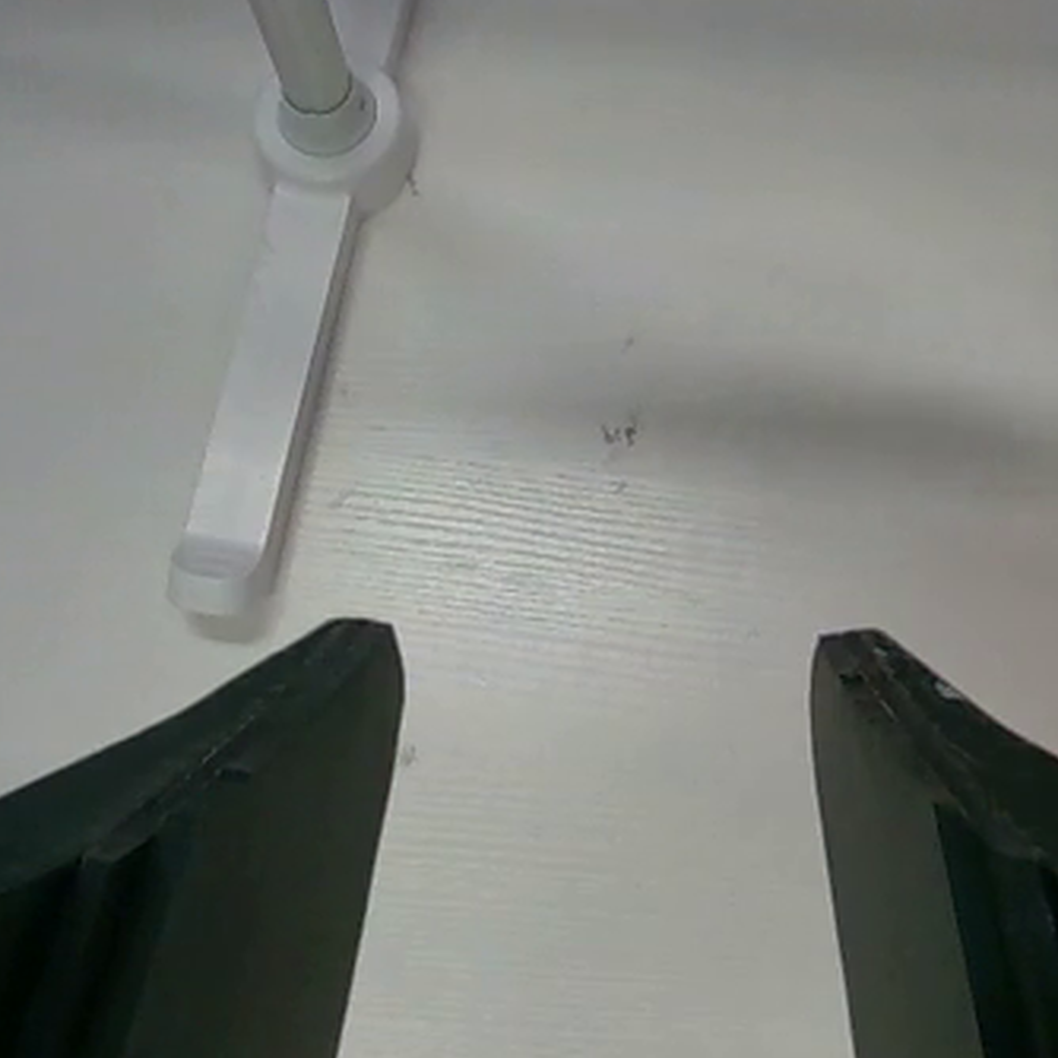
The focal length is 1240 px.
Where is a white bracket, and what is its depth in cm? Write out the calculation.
Location: (324, 194)
Opposite edges: (264, 161), (401, 187)
Size in the image = √((401 − 264)² + (187 − 161)²) = 139 px
Physical size ≈ 5.0 cm
Depth = focal length × physical size / size in the image = 1240 × 5.0 / 139 = 44.6 cm
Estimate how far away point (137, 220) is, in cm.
47.4
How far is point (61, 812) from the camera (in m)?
0.086
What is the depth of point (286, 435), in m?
0.431
